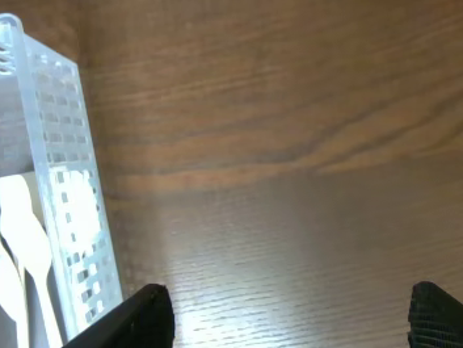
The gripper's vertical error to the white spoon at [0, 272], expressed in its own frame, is 14.8 centimetres down.
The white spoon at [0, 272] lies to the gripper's left.
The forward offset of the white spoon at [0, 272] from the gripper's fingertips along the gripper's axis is 19.4 centimetres.
